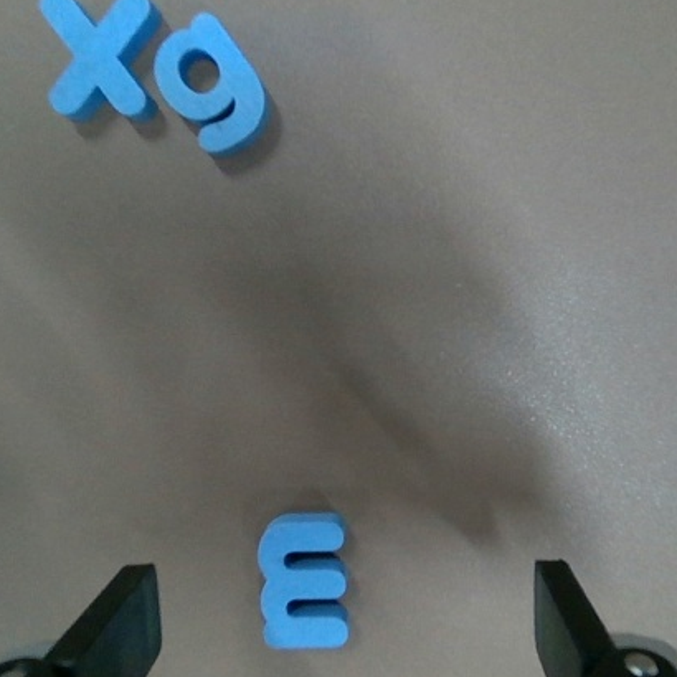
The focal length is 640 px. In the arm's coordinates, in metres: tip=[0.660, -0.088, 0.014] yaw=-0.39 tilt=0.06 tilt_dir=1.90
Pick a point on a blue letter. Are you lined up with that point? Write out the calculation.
Blue letter: pixel (304, 611)
Spot straight below the gripper: (354, 541)
Gap right in the image ~ -0.014 m
Gap up in the image ~ -0.019 m
Image right, in the arm's axes = (cos(yaw), sin(yaw)) = (cos(-0.39), sin(-0.39)) = (0.925, -0.380)
Image up, in the arm's axes = (-sin(yaw), cos(yaw)) = (0.380, 0.925)
Move = gap right * image right + gap up * image up = -0.014 * (0.925, -0.380) + (-0.019) * (0.380, 0.925) = (-0.020, -0.012) m
Target = tip + move = (0.660, -0.088) + (-0.020, -0.012) = (0.640, -0.100) m
Distance to move = sqrt((-0.020)**2 + (-0.012)**2) = 0.023 m
Lined up (within 0.02 m)? 0.023 >= 0.02, so no
